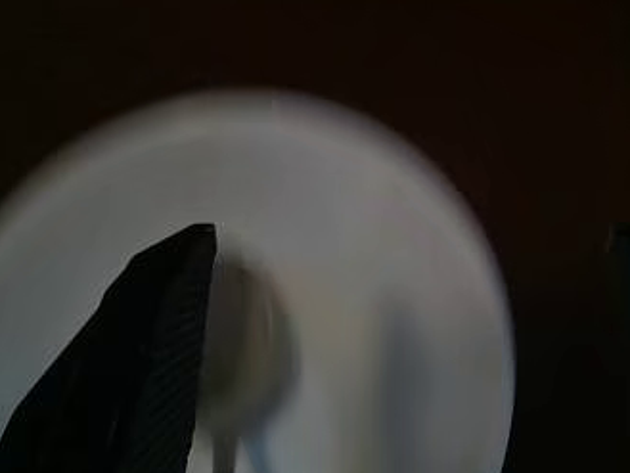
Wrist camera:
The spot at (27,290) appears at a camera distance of 217 millimeters.
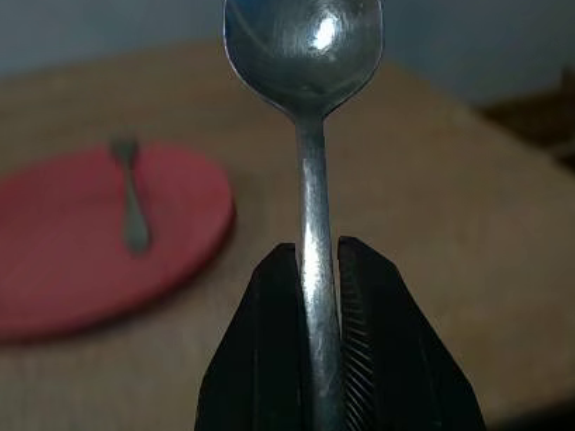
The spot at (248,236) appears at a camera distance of 333 millimeters.
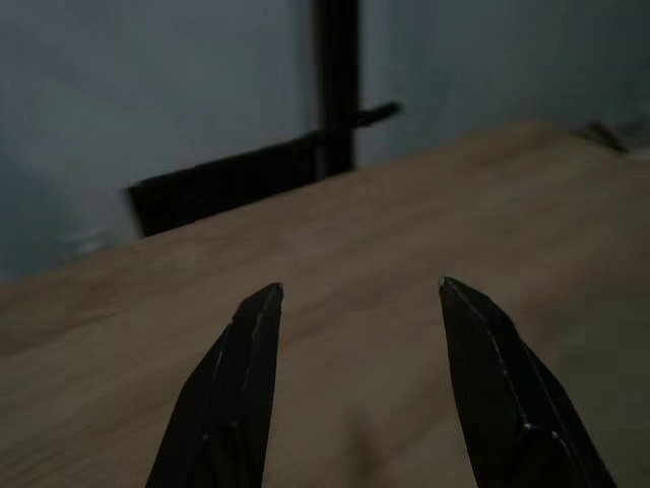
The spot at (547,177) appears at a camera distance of 398 millimeters.
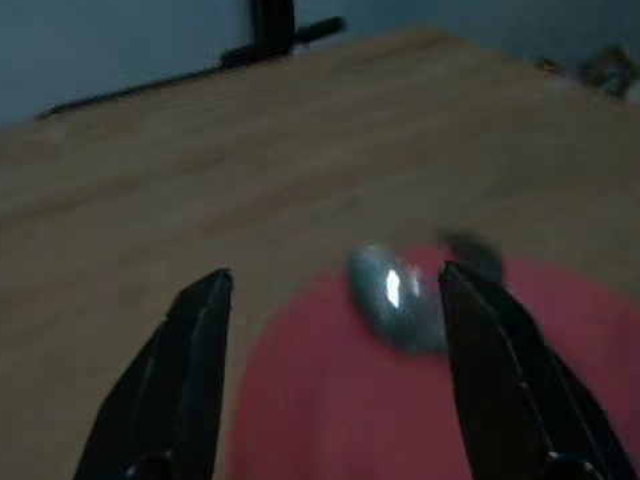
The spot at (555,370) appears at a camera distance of 76 millimeters.
